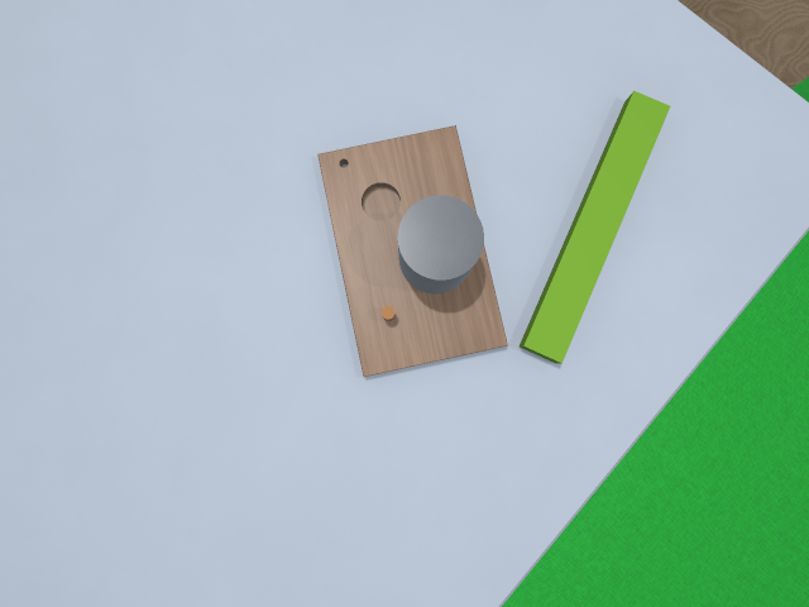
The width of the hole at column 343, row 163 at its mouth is 0.005m.
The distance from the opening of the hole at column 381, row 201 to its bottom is 0.007m.
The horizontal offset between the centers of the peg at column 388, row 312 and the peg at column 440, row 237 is 0.040m.
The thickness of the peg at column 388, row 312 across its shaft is 0.007m.
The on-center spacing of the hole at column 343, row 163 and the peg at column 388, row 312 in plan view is 0.089m.
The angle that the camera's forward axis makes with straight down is 6°.
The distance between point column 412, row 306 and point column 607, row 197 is 0.121m.
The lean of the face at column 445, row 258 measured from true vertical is 90°.
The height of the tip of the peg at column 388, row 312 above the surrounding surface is 0.014m.
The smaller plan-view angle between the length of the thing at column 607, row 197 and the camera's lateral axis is 65°.
